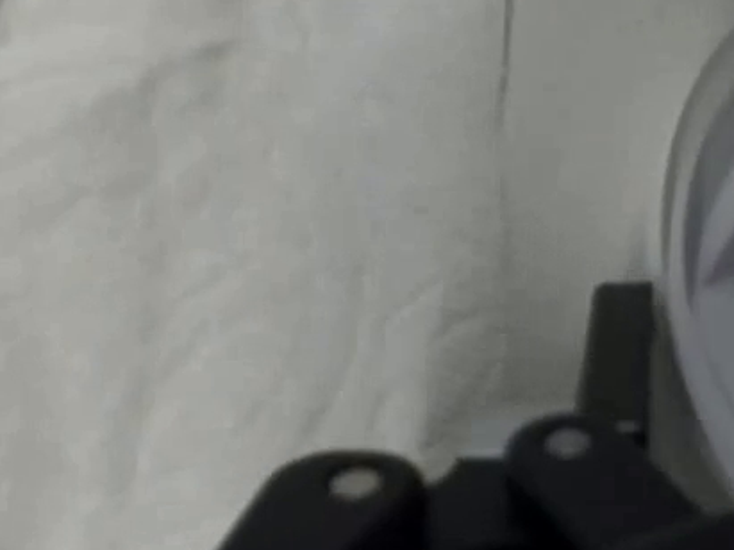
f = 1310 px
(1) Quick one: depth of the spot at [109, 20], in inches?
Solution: 6.2 in
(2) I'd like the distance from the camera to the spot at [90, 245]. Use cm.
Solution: 15.4 cm
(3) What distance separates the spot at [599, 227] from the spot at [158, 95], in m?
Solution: 0.057 m
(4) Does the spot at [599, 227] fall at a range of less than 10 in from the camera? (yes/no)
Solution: yes
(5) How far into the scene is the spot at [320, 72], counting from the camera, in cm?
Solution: 16.5 cm
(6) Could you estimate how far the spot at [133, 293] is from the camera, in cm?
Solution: 15.4 cm
